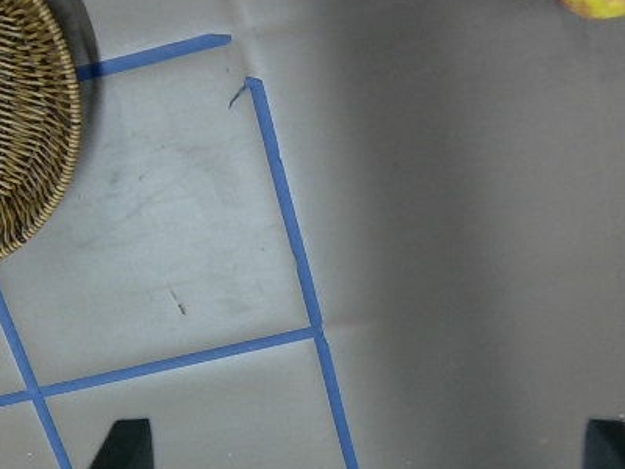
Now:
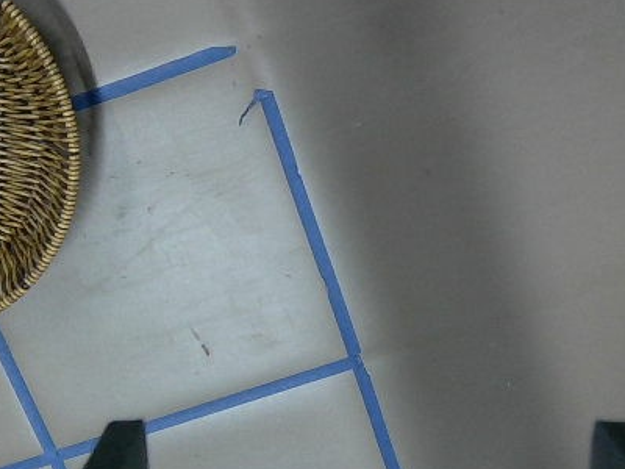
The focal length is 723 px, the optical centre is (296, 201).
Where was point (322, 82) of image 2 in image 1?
[308, 75]
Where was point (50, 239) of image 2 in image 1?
[48, 199]
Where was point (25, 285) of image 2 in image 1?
[23, 239]
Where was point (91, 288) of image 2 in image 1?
[81, 244]
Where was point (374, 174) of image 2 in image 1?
[348, 163]
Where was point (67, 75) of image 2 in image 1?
[74, 48]
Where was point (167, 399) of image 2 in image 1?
[143, 350]
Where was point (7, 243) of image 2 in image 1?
[7, 197]
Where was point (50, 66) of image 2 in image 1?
[60, 41]
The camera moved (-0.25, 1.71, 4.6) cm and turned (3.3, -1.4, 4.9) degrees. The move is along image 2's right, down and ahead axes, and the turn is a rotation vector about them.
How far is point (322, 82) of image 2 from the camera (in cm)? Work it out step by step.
Same point in image 1: (308, 75)
Lens distortion: small
With the camera's turn undone = (308, 75) rotated by (-3.3, 1.4, -4.9) degrees = (317, 116)
Shift in y = 116 - 82 = 34 px
Pixels from centre = 116 - 201 = -85 px
Depth = (focal length × move down - pixels from centre × move ahead) / shift = (723 × 1.71 - (-85) × 4.6) / 34 = (1236.33 - (-391)) / 34 = 1627.33 / 34 = 47.9 cm
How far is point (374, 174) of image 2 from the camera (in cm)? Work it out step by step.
Same point in image 1: (348, 163)
Lens distortion: small
With the camera's turn undone = (348, 163) rotated by (-3.3, 1.4, -4.9) degrees = (364, 200)
Shift in y = 200 - 174 = 26 px
Pixels from centre = 200 - 201 = -1 px
Depth = (focal length × move down - pixels from centre × move ahead) / shift = (723 × 1.71 - (-1) × 4.6) / 26 = (1236.33 - (-4.6)) / 26 = 1240.93 / 26 = 47.7 cm
